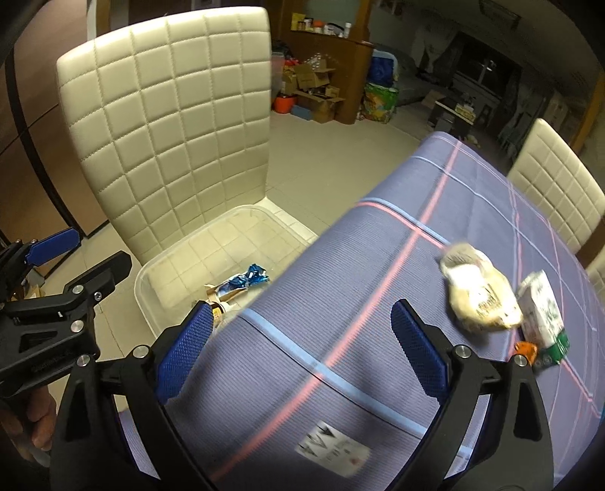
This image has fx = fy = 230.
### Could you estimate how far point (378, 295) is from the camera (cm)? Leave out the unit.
16.6

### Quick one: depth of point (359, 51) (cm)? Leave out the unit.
145.0

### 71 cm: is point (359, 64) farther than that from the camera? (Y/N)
Y.

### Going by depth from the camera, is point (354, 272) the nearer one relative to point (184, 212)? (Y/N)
Y.

